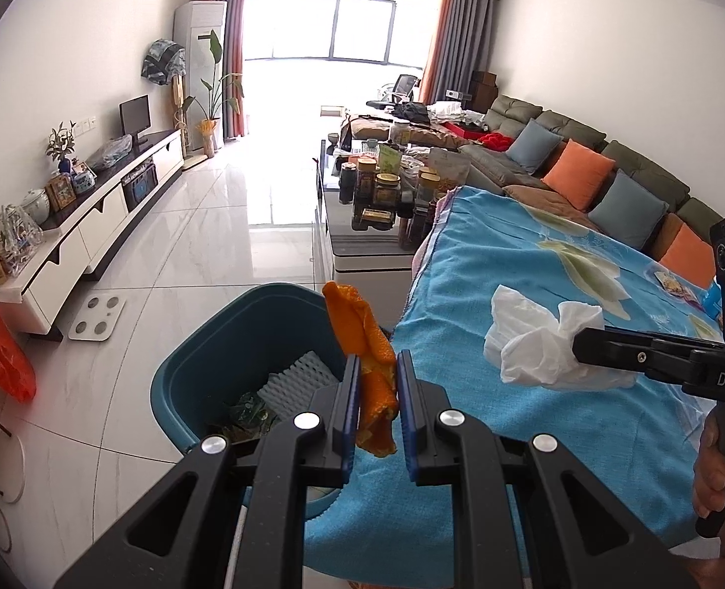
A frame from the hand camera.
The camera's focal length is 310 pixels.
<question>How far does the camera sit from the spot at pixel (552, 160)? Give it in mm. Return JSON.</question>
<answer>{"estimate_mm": 1723}</answer>
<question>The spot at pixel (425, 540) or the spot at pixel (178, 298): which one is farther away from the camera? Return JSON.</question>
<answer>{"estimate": "spot at pixel (178, 298)"}</answer>
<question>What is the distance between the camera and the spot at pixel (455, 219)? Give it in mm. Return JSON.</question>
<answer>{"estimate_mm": 347}</answer>
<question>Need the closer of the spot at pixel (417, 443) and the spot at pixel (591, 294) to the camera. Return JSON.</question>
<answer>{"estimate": "spot at pixel (417, 443)"}</answer>
